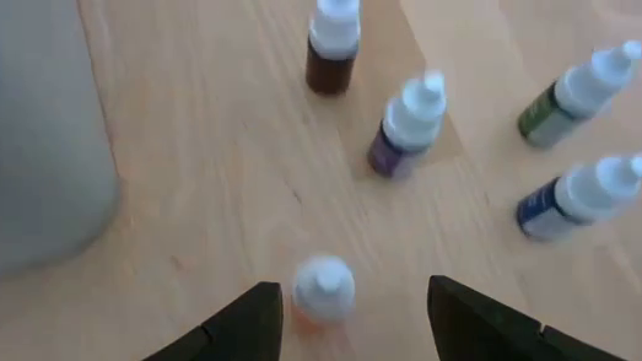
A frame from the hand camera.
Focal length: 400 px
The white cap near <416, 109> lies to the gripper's right.
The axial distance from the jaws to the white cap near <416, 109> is 0.03 m.
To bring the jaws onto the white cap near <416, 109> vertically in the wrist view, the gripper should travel 0.05 m up.
